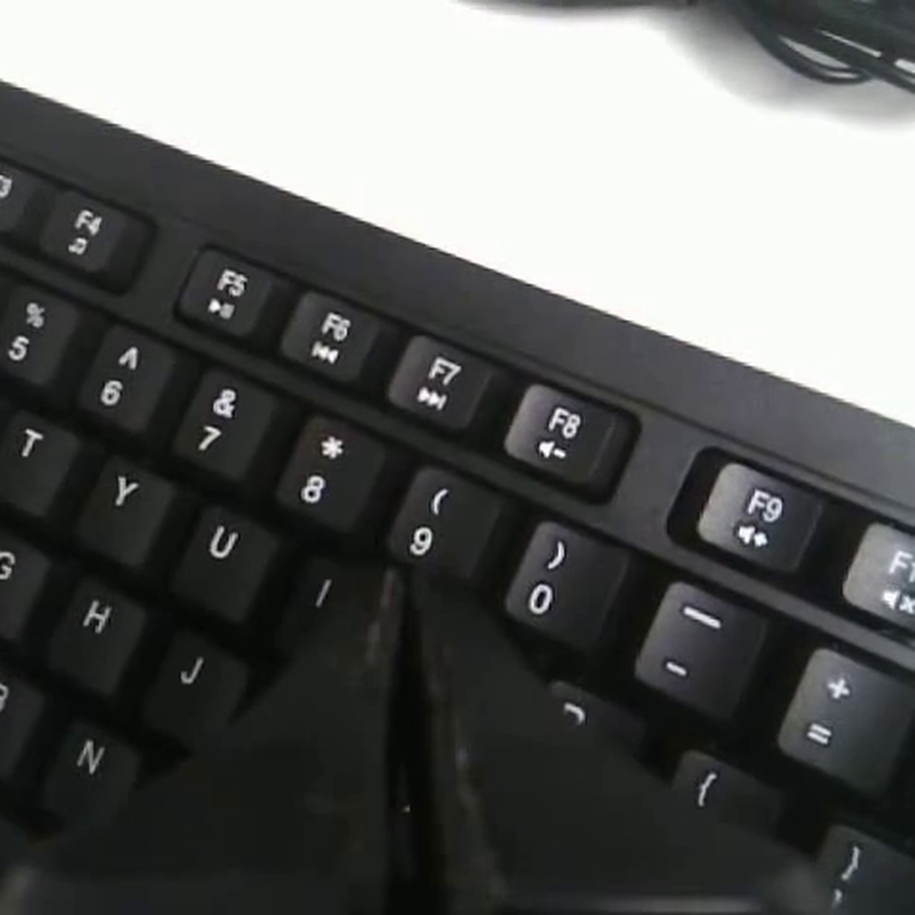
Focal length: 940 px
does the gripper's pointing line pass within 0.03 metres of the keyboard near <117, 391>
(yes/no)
no
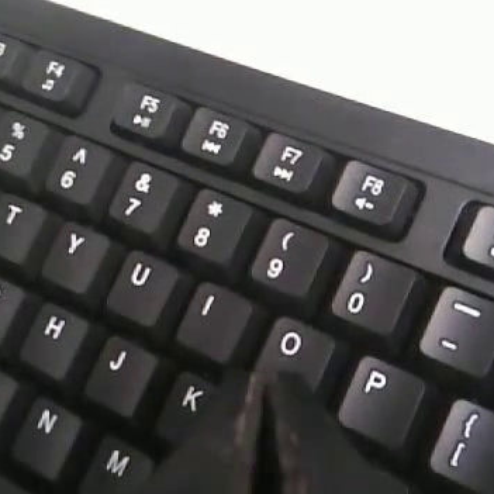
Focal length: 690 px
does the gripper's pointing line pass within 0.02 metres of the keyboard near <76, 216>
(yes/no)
no
